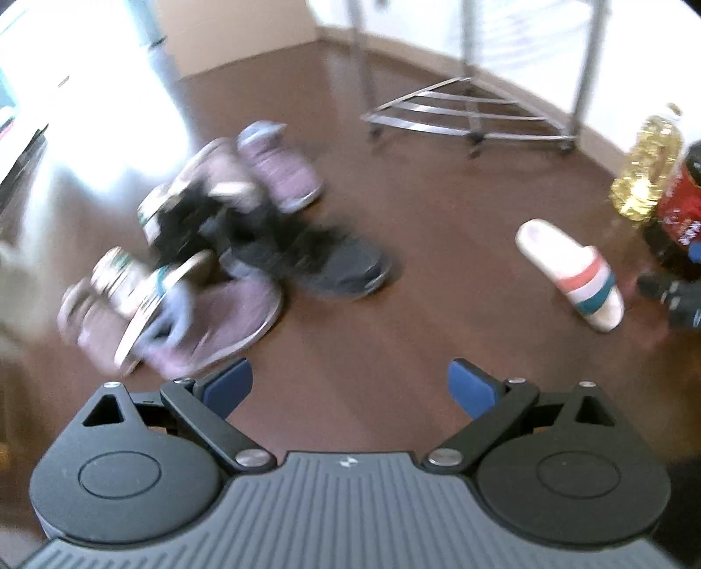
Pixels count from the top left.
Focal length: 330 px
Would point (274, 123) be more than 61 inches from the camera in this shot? Nope.
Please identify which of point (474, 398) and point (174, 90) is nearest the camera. Point (474, 398).
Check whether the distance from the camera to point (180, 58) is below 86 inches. Yep.
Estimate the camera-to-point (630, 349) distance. 15.9 inches.
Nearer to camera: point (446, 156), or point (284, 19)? Point (446, 156).
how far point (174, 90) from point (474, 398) 71.5 inches.
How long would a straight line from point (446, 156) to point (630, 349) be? 21.7 inches.
